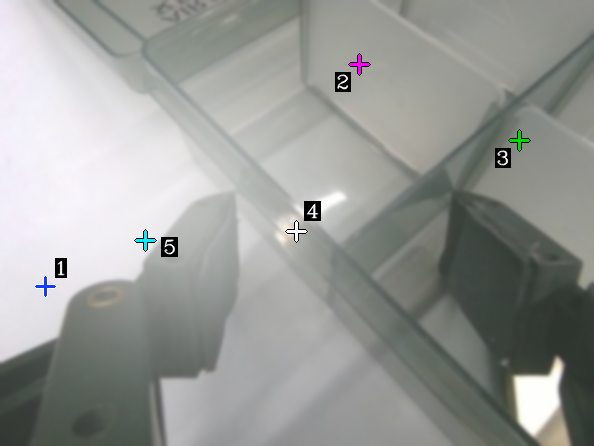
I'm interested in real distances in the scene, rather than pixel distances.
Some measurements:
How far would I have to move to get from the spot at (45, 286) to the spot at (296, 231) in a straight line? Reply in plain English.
Measured in 3D, the distance from the spot at (45, 286) to the spot at (296, 231) is 76 mm.
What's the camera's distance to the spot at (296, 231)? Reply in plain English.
The spot at (296, 231) has a depth from the camera of 75 mm.
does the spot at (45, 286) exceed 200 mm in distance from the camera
nope
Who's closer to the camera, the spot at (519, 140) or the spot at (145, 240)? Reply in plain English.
Weighing the spot at (519, 140) against the spot at (145, 240) for camera distance, the nearer is the spot at (519, 140).
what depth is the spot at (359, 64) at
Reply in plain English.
In camera coordinates, the spot at (359, 64) has a depth of 109 mm.
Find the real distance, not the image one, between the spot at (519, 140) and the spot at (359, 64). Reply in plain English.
The vector from the spot at (519, 140) to the spot at (359, 64) has a length of 48 mm.
